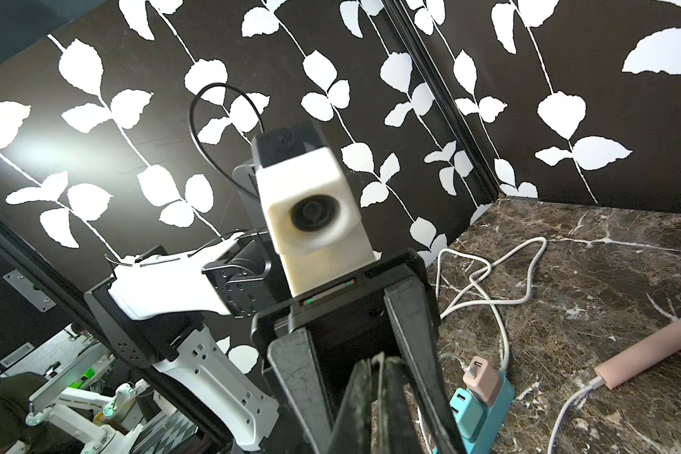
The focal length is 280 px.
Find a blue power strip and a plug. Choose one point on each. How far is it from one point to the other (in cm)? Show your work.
Blue power strip: pixel (496, 413), depth ≈ 39.2 cm
Plug: pixel (484, 385), depth ≈ 38.5 cm
Offset in the image plane ≈ 4.5 cm
Depth offset = 39.2 - 38.5 = 0.7 cm
Straight-line distance = √(offset in the image plane² + depth offset²) = √(4.5² + 0.7²) = 4.6 cm
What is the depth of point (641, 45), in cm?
41.4
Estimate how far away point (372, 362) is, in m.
0.142
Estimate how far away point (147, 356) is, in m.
0.354
